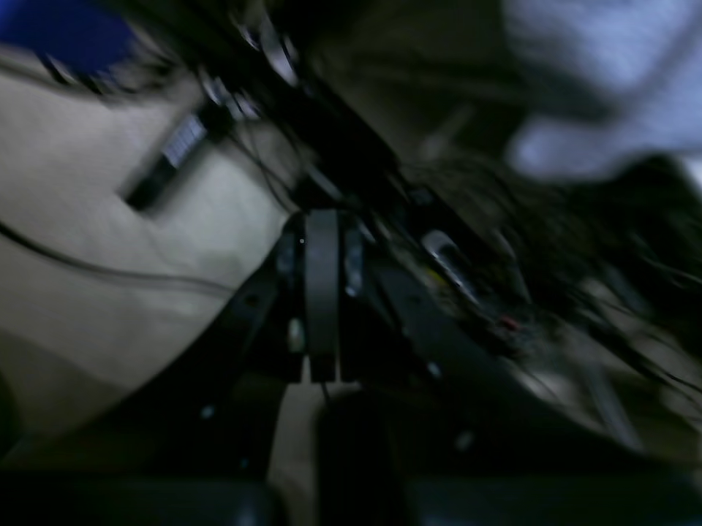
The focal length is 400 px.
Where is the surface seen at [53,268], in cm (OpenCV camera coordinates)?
(-63.3, 1.2, 85.6)

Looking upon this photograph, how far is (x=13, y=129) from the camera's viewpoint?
0.779 meters

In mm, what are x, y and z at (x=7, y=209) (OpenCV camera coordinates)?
(-703, -110, 821)

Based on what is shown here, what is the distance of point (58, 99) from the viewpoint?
2.505ft

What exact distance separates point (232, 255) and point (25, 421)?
0.680 meters

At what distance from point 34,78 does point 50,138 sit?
109 mm

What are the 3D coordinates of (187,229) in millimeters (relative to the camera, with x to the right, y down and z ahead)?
(-338, -69, 833)

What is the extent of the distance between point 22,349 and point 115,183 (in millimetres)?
464

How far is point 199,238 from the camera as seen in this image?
2.749ft

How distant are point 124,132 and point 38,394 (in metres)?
0.660

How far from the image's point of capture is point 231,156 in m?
0.793

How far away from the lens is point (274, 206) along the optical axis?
2.690 ft

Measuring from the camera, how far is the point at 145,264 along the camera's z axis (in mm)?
853

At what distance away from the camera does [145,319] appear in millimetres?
889

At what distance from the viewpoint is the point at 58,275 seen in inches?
33.85

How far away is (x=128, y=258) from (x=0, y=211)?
10.64 inches

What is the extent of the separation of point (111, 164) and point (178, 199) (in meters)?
0.142

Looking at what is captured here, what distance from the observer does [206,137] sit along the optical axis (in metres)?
0.782
